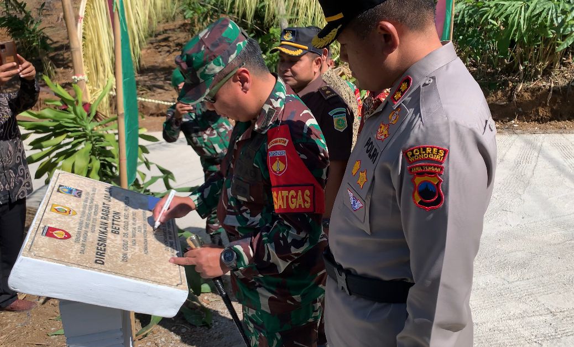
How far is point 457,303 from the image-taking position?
109 centimetres

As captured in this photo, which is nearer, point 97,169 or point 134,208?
point 134,208

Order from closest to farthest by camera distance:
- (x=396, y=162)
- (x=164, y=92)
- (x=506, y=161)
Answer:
(x=396, y=162) < (x=506, y=161) < (x=164, y=92)

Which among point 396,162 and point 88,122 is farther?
point 88,122

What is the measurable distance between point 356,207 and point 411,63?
14.7 inches

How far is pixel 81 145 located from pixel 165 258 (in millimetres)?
2201

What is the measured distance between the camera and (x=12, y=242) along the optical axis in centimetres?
330

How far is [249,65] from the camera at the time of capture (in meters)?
1.75

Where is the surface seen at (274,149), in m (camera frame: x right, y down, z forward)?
(-0.04, -0.08, 1.68)

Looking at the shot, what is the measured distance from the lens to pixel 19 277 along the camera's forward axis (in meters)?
1.29

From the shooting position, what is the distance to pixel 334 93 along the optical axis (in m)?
2.92

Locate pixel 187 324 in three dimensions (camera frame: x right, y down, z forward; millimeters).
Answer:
(-626, 948, 3129)

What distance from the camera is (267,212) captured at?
5.99 feet

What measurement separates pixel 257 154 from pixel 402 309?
0.77 meters

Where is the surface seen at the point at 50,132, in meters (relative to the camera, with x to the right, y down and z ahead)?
(-1.74, -0.30, 3.66)

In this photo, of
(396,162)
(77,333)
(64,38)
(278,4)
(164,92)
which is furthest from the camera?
(64,38)

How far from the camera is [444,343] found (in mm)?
1102

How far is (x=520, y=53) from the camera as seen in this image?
678 centimetres

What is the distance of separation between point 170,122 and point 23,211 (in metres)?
1.14

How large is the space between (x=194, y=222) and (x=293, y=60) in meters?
2.06

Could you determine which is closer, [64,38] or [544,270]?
[544,270]

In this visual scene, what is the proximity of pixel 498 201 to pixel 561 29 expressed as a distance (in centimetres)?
298

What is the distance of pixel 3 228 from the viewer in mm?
3242
